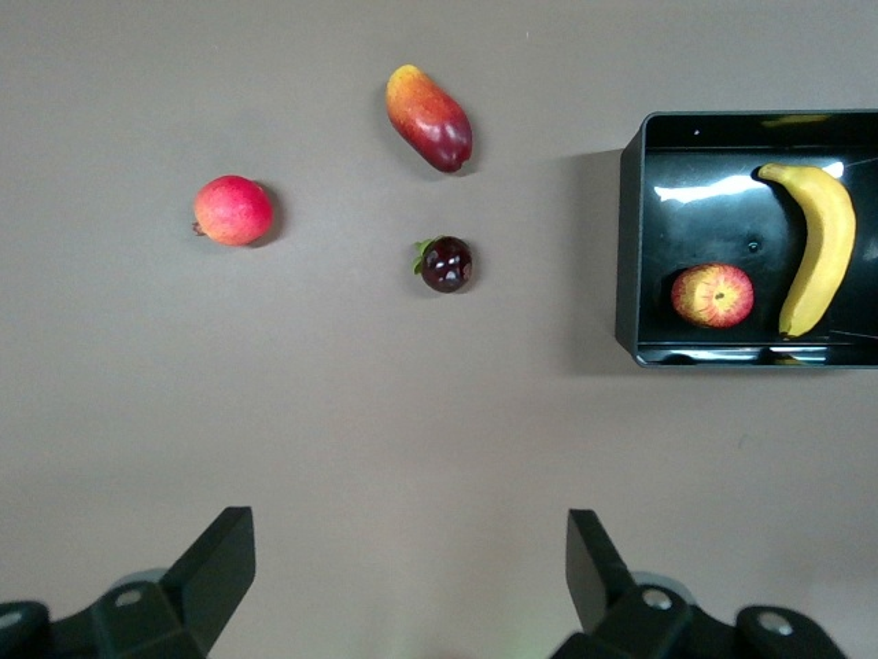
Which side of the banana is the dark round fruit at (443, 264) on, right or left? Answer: Left.
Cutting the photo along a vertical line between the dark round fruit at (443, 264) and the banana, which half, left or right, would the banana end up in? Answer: Right.
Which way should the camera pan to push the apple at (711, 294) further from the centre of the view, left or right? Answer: Left.
